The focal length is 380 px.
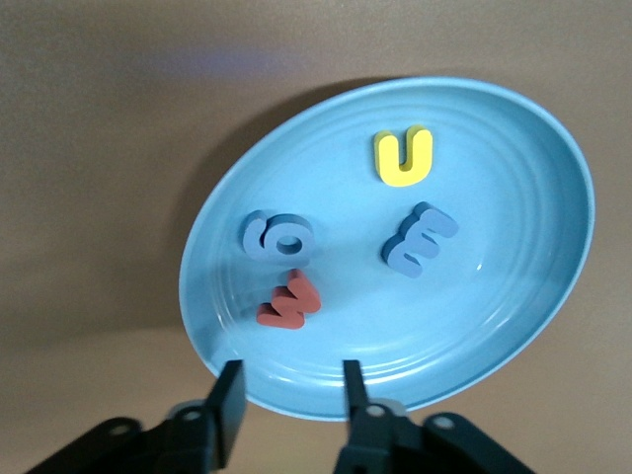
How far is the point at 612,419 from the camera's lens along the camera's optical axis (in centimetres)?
33.9

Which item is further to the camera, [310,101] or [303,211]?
[303,211]

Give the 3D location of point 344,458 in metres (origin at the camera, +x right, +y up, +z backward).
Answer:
(0.006, -0.051, -0.088)

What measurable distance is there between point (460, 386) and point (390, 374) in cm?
4.3

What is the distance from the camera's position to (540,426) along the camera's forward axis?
0.33 m

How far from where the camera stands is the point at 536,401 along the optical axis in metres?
0.30

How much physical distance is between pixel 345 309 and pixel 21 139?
161mm

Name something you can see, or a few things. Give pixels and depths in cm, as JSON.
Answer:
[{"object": "yellow letter", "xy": [401, 177], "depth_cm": 16.3}, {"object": "red letter", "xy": [291, 305], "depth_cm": 19.3}, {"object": "mid-blue plate", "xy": [494, 317], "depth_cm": 22.0}]

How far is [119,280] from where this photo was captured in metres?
0.18

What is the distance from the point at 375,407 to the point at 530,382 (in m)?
0.23

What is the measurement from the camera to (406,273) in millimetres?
192

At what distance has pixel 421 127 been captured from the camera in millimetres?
157

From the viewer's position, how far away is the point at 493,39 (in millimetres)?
150

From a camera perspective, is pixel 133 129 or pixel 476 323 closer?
pixel 133 129

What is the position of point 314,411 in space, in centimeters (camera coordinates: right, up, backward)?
(-0.2, -10.0, -22.0)

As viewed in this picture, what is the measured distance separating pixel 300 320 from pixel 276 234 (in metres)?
0.06

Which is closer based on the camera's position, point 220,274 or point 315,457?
point 220,274

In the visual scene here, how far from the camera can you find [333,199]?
17.2 centimetres
